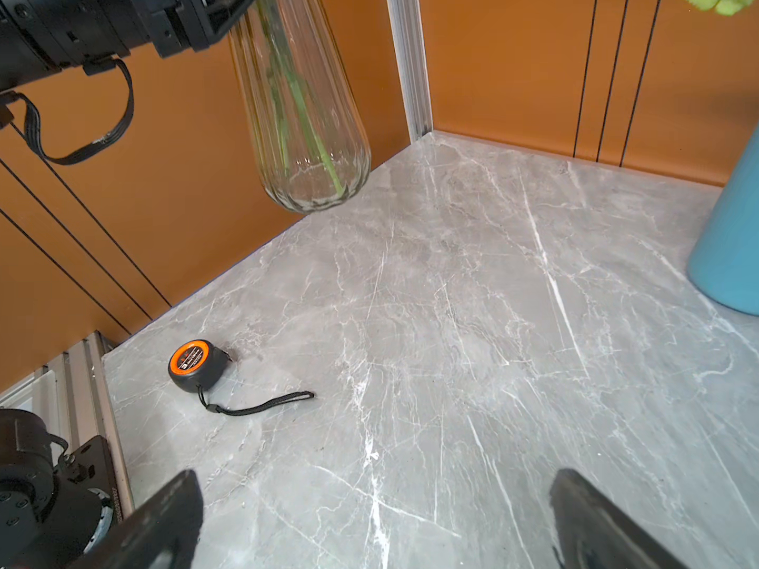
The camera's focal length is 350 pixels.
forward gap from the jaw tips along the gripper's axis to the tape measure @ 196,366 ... 26.4 centimetres
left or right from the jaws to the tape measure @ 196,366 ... left
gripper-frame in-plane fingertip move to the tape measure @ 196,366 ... left by 20.2 centimetres, down by 17.4 centimetres
